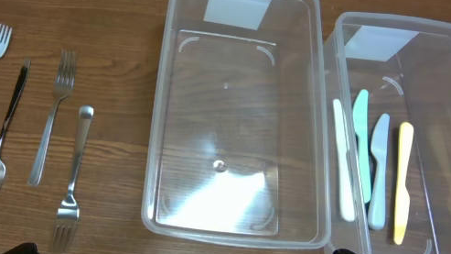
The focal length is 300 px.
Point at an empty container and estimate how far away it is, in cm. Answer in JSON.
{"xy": [235, 229], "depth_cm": 37.4}
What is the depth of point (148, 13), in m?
0.455
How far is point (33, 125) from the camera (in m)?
0.384
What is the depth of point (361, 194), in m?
0.341
